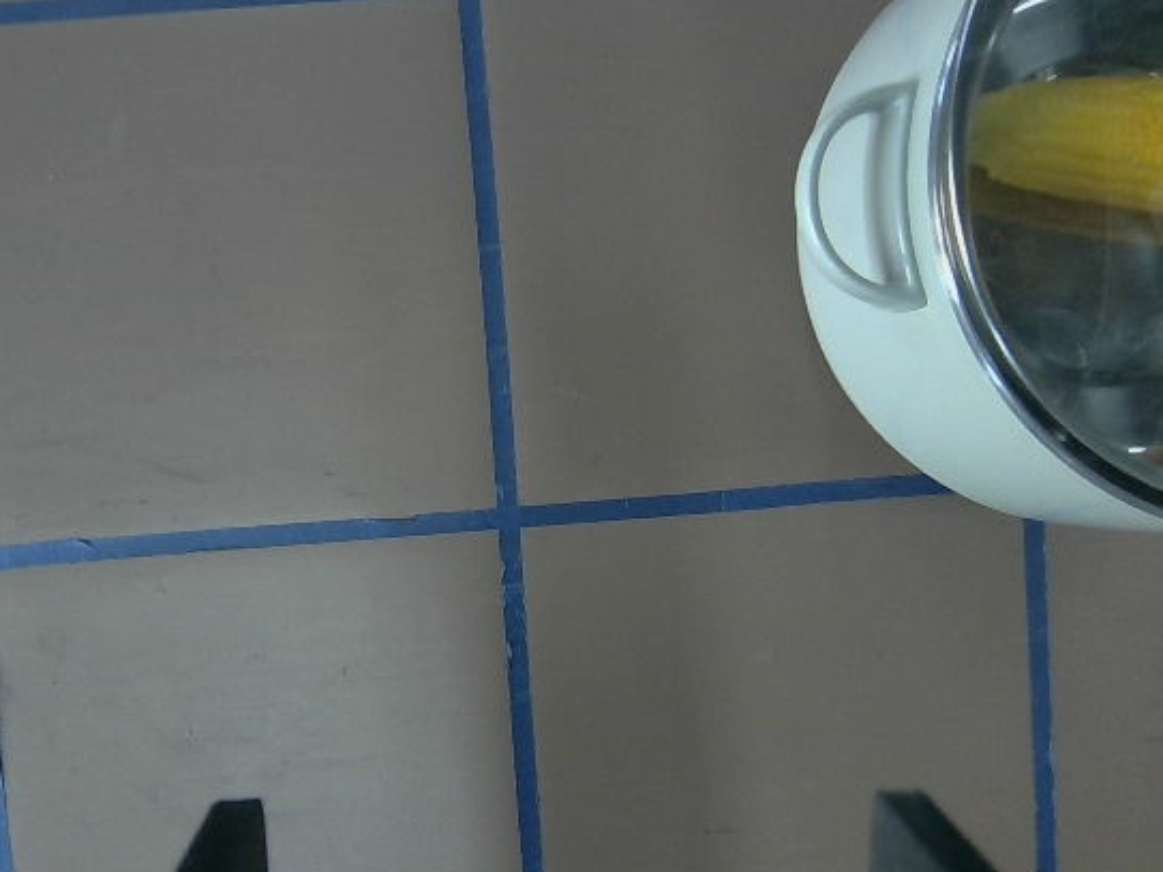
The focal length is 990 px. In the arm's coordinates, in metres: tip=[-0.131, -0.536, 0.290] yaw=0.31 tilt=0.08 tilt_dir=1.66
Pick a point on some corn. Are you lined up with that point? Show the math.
Corn: pixel (1065, 138)
Going straight down, the gripper lands at: (501, 570)
Offset right in the picture ≈ 0.204 m
Offset up in the picture ≈ 0.167 m
Picture right, in the arm's axes = (cos(yaw), sin(yaw)) = (cos(0.31), sin(0.31)) = (0.952, 0.305)
Picture up, in the arm's axes = (-sin(yaw), cos(yaw)) = (-0.305, 0.952)
Move = offset right × picture right + offset up × picture up = 0.204 × (0.952, 0.305) + 0.167 × (-0.305, 0.952) = (0.143, 0.221) m
Target = tip + move = (-0.131, -0.536) + (0.143, 0.221) = (0.012, -0.315) m
Length of the move = √(0.143² + 0.221²) = 0.263 m
Lined up (within 0.02 m)? 0.263 ≥ 0.02, so no
